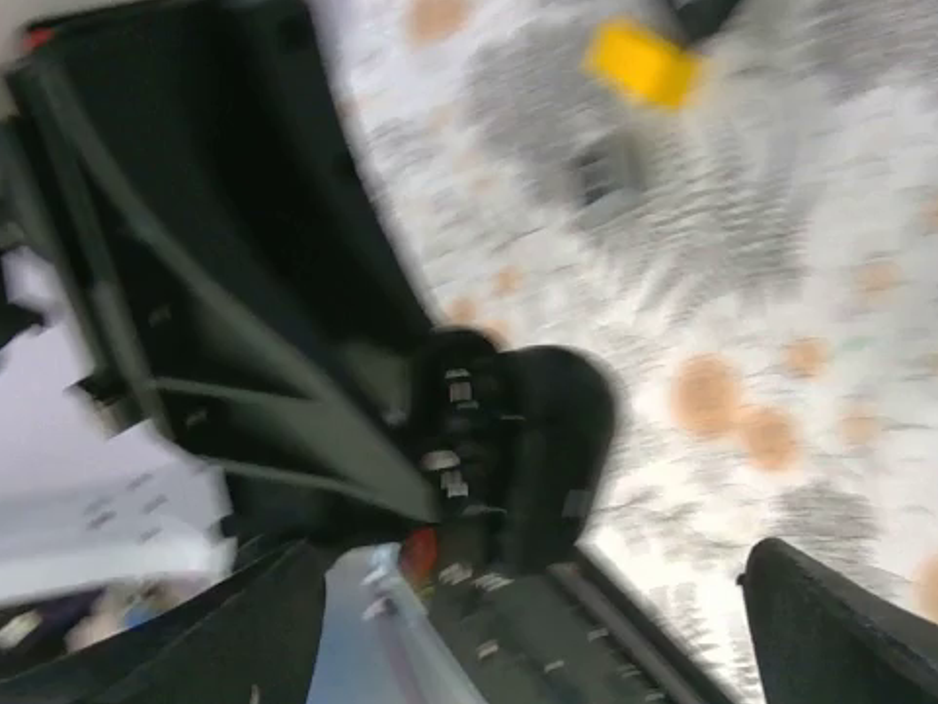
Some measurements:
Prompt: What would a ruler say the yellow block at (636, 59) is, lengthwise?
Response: 2.1 inches

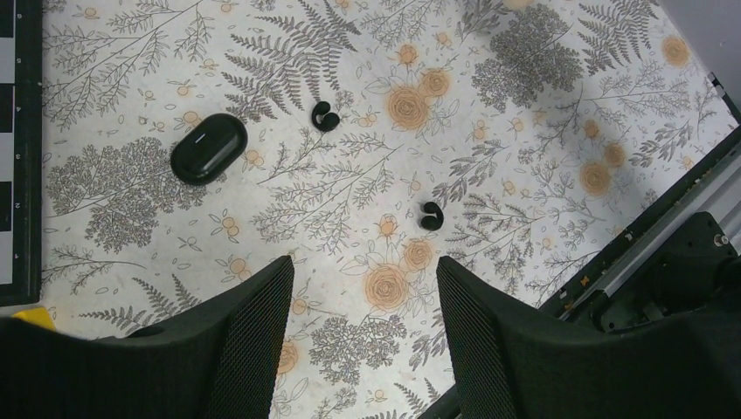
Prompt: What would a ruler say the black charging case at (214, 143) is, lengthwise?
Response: 2.6 inches

